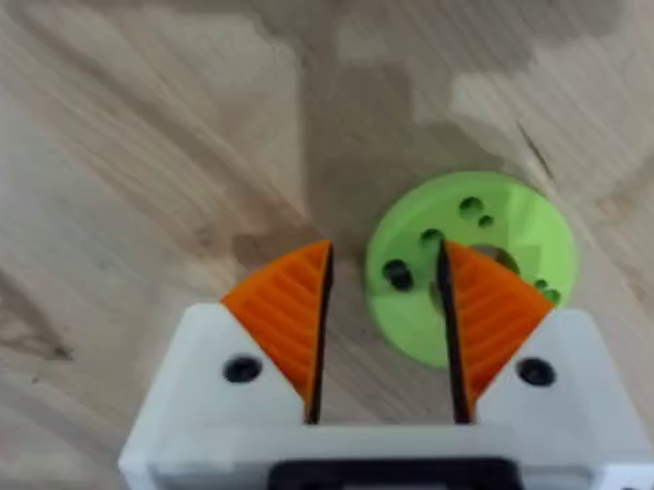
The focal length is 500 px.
[request] Checking: how far is the lime-green round holed disc near (522, 225) from my camera right now? A rough figure will do.
[reply] about 19 cm
[request] Checking: how far is the light-wood counter near (96, 162) from my camera right now? A rough figure will do.
[reply] about 19 cm
[request] Checking: how far is the point at (572, 123) from my camera right now? A rough figure will do.
[reply] about 19 cm
[request] Checking: how far is the point at (53, 399) from my camera right now? A rough figure will do.
[reply] about 23 cm
[request] Checking: how far is the point at (267, 149) from my camera right now? A rough figure will do.
[reply] about 19 cm
